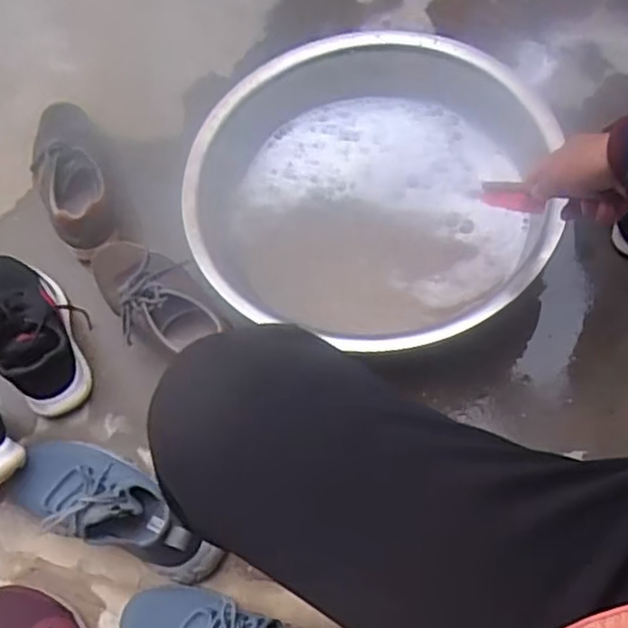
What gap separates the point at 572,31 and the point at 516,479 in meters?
0.865

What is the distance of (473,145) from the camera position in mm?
946

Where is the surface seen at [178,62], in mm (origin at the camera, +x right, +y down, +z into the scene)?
(-216, -406, 1221)

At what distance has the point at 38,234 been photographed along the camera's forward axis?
3.389 ft

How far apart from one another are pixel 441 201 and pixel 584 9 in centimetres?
41.4

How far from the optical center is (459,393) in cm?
83.2

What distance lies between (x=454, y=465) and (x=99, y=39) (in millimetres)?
1077

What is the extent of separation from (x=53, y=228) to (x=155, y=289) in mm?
233

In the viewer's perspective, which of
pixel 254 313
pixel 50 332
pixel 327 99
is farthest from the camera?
pixel 327 99

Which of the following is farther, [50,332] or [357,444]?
[50,332]

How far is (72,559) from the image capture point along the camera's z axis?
0.818 m

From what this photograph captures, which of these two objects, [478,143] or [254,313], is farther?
[478,143]

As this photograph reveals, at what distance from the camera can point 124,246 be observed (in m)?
0.979

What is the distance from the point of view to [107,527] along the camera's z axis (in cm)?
72.8

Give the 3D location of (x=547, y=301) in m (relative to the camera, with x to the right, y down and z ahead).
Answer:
(0.303, -0.016, 0.888)

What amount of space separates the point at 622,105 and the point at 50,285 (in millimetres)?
848

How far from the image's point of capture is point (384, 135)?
0.980 metres

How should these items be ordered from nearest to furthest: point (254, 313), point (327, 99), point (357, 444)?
point (357, 444) < point (254, 313) < point (327, 99)

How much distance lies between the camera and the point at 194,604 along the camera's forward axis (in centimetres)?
71.2

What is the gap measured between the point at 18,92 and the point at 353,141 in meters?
0.622

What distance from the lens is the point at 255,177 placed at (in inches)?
37.76

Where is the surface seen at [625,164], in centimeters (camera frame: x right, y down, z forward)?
(22.8, -10.8, 50.3)

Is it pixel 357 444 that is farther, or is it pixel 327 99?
pixel 327 99
